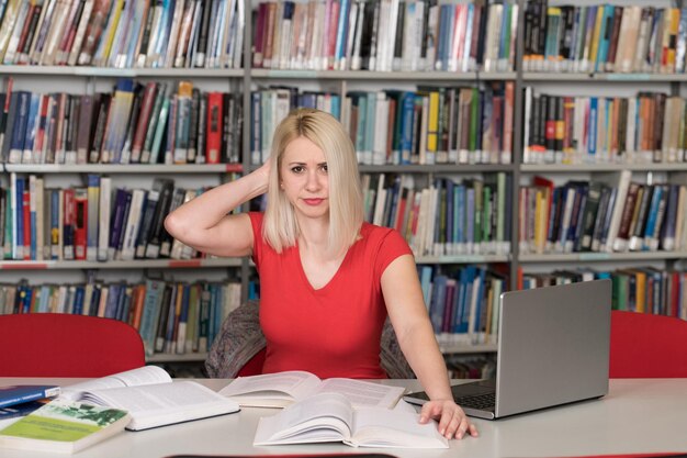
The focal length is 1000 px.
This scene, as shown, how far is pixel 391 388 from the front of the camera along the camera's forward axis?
2031 millimetres

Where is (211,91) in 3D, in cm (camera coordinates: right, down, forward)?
(-51, -53, 388)

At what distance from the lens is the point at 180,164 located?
3.68 meters

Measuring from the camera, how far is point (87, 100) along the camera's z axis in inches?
141

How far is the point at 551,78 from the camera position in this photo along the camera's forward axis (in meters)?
3.91

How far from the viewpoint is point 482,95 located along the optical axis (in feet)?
12.7

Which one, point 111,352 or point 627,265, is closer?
point 111,352

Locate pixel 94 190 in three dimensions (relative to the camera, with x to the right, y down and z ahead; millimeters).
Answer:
(-906, -140, 3654)

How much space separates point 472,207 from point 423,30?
0.70m

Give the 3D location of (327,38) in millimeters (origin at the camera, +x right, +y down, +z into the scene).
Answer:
(-59, -709, 3742)

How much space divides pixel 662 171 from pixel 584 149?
0.51 metres

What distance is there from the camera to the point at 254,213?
2.66 metres

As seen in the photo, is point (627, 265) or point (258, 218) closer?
point (258, 218)

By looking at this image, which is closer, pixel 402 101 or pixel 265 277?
pixel 265 277

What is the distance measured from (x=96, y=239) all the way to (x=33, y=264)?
23 cm

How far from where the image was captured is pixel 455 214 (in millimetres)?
3902

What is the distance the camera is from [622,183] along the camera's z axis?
13.1 feet

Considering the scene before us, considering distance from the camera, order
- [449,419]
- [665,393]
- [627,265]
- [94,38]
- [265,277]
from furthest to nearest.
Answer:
[627,265] > [94,38] > [265,277] > [665,393] > [449,419]

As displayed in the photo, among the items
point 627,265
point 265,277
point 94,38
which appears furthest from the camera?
point 627,265

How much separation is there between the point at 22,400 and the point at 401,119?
2260mm

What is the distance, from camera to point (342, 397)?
1844 millimetres

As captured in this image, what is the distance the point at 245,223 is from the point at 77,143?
1268 millimetres

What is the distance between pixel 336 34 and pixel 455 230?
0.88 meters
